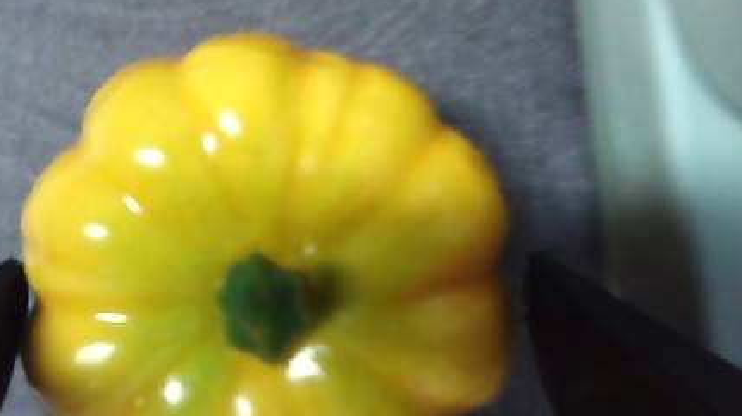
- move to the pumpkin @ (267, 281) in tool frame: left: 0.00 m, then up: 0.02 m, then back: 0.03 m
